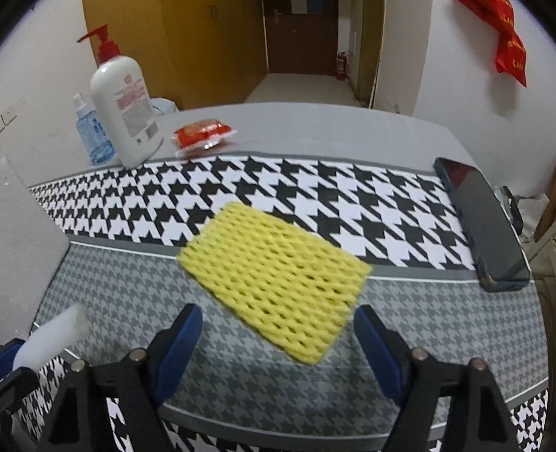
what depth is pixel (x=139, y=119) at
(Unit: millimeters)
226 mm
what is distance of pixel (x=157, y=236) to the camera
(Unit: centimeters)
17.8 cm
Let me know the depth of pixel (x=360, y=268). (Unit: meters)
0.135 m
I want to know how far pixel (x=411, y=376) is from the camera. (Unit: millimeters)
58 mm
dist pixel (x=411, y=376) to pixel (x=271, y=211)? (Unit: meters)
0.152 m
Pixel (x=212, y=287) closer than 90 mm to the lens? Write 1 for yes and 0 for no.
0
